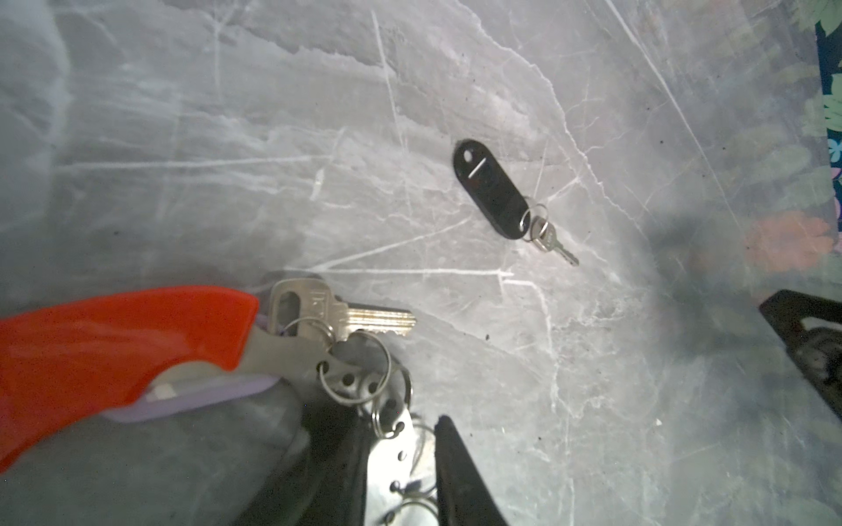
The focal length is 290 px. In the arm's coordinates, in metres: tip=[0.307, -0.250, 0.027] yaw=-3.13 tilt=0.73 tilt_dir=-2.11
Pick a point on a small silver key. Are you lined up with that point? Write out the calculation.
Small silver key: pixel (548, 243)
Where the gripper would land if lowered straight down: (383, 420)
Gap right in the picture: about 0.085 m
Gap up in the picture: about 0.067 m
Picture right, in the arm's axes = (cos(yaw), sin(yaw)) = (cos(-3.13), sin(-3.13)) = (-1.000, -0.012)
Picture up, in the arm's axes = (-sin(yaw), cos(yaw)) = (0.012, -1.000)
Move = gap right * picture right + gap up * picture up = 0.085 * (-1.000, -0.012) + 0.067 * (0.012, -1.000) = (-0.084, -0.068) m
Goal = tip + move = (0.307, -0.250) + (-0.084, -0.068) = (0.223, -0.318) m
Distance to move = sqrt((-0.084)^2 + (-0.068)^2) = 0.108 m
Lined up (within 0.02 m)? 0.108 >= 0.02, so no
